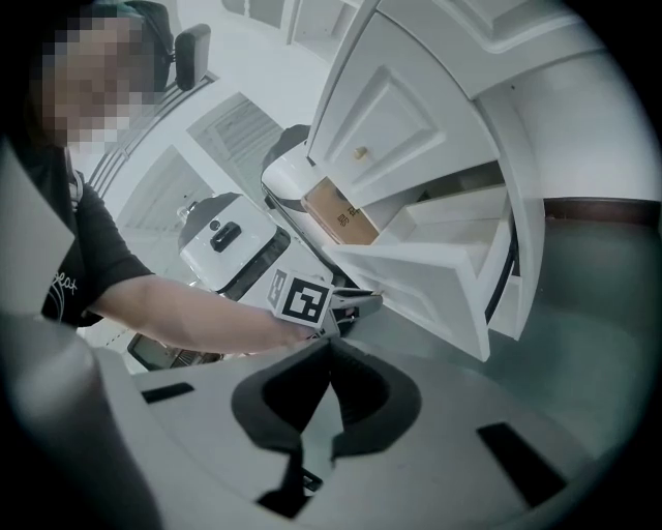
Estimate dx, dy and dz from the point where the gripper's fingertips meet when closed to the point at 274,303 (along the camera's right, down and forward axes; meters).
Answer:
(-0.069, 0.001, 0.093)

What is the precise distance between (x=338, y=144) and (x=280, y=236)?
630 millimetres

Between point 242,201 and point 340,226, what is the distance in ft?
1.944

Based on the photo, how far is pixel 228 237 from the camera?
26.97 inches

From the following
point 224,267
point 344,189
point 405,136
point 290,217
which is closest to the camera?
point 405,136

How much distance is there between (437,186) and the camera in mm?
485

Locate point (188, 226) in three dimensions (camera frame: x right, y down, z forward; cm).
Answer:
(-71.4, -18.7, 61.5)

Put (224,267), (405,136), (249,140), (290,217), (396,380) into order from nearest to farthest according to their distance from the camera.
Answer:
(396,380)
(405,136)
(224,267)
(290,217)
(249,140)

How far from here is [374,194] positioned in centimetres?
34.4

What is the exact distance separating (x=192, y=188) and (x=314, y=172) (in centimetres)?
276.3

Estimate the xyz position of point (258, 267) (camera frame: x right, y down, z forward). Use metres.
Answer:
(-0.364, 0.021, 0.739)

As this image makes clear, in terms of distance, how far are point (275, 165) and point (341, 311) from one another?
2.825ft

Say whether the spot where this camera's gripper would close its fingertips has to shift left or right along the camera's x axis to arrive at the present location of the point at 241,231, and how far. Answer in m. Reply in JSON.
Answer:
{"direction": "left", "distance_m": 0.448}

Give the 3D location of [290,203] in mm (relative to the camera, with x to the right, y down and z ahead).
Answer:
(-243, -356, 880)

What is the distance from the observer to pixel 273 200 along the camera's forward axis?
1.035 metres

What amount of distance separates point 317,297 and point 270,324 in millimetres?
88

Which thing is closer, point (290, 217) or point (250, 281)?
point (250, 281)

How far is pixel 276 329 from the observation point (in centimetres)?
22.2

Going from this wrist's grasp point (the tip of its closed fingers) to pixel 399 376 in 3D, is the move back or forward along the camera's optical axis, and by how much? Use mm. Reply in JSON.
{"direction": "back", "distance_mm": 45}

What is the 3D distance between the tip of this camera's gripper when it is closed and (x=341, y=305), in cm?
13.7

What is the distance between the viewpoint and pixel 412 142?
181 millimetres

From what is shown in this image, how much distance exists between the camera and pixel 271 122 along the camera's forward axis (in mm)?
2177

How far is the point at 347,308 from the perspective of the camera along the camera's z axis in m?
0.249

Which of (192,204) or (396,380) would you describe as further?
(192,204)

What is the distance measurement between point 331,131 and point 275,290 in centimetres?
32.6

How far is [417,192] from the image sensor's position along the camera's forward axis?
0.506m
